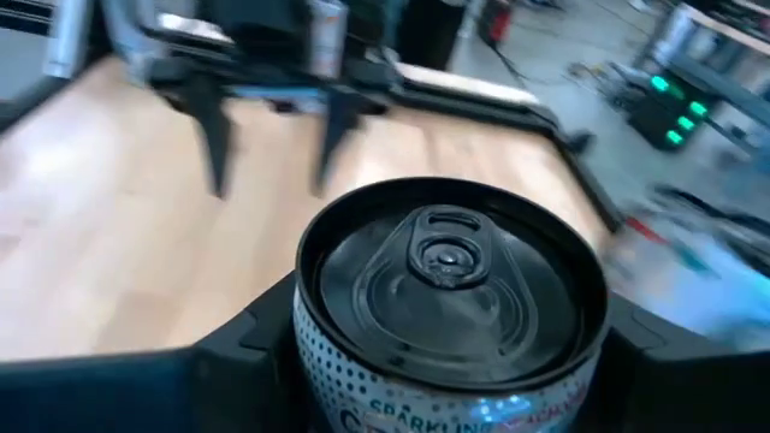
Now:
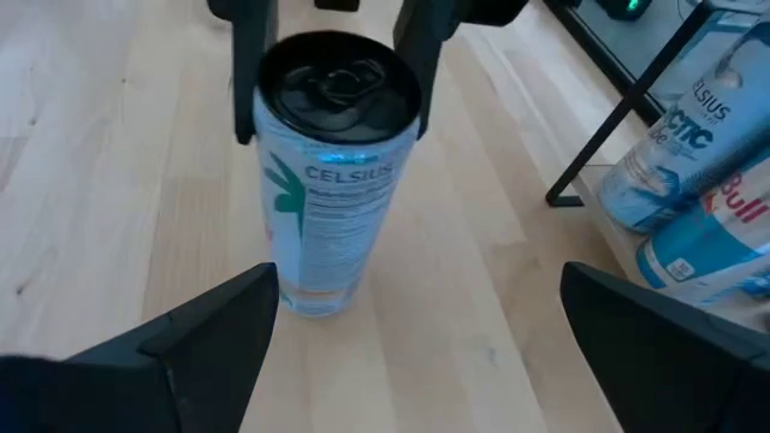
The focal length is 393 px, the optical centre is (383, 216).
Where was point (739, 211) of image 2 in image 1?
out of view
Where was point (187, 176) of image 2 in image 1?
[146, 290]
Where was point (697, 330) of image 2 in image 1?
on the gripper
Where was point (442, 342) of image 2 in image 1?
out of view
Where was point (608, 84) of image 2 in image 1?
[605, 234]
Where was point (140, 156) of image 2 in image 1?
[111, 265]
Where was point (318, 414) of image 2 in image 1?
out of view
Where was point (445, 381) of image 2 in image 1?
out of view
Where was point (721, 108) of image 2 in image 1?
hidden
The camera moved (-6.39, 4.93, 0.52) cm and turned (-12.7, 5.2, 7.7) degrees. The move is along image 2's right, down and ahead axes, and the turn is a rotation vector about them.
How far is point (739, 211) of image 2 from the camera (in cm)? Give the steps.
Same point in image 1: out of view, so can't triangulate
Depth by eye ≈ 21.3 cm
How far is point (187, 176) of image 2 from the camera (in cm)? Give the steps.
Same point in image 1: (146, 290)
Lens distortion: small
Corrected for the turn = (146, 290) rotated by (12.7, -5.2, -7.7) degrees = (109, 238)
Parallax in x = 109 - 187 = -78 px
Pixels from centre = 109 - 383 = -274 px
Depth = (focal length × move right - pixels from centre × move ahead) / parallax = (393 × (-6.39) - (-274) × 0.52) / (-78) = (-2511.27 - (-142.48)) / (-78) = -2368.79 / (-78) = 30.4 cm
